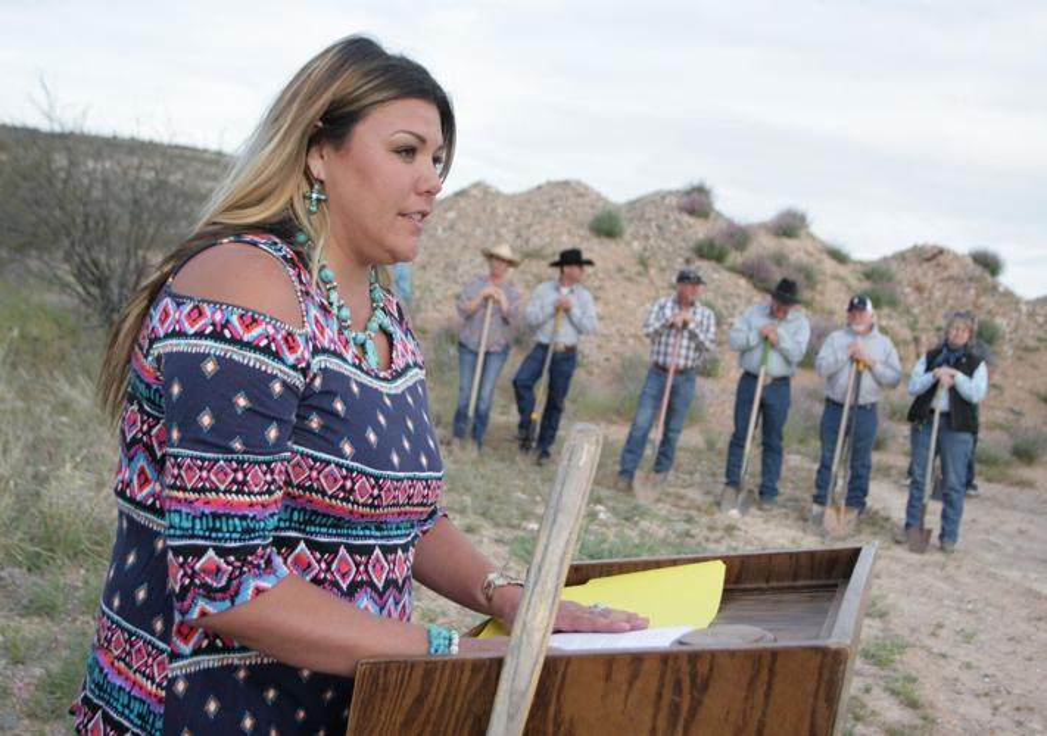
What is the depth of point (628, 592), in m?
1.73
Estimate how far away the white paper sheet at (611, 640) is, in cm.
148.9
